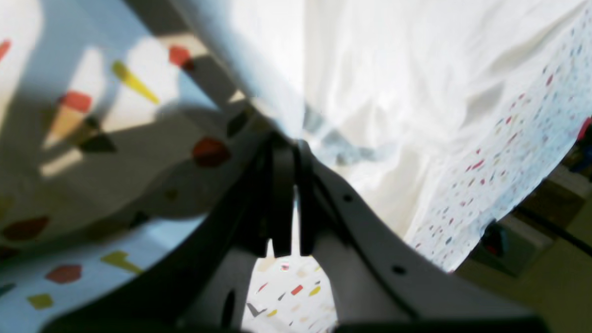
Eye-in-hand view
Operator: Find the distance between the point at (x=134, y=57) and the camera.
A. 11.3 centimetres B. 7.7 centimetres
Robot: B.
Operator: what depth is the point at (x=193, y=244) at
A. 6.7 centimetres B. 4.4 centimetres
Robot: A.
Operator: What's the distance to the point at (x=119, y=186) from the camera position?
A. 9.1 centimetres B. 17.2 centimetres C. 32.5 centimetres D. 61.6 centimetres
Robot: A.
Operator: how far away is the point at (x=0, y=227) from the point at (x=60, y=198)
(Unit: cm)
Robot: 1.8 centimetres.
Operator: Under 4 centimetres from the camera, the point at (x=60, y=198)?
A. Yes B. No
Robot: B.
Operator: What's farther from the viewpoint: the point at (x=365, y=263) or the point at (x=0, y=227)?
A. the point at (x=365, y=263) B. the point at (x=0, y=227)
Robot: B.
